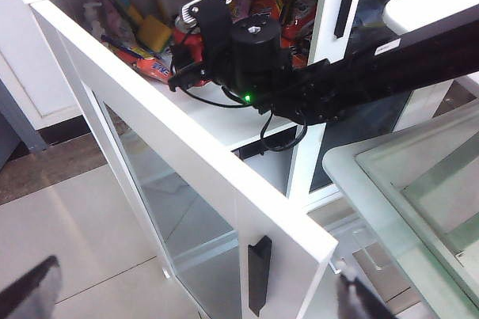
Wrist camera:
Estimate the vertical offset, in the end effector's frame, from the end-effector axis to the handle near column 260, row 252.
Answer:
0.098 m down
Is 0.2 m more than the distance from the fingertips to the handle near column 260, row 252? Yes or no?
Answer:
Yes
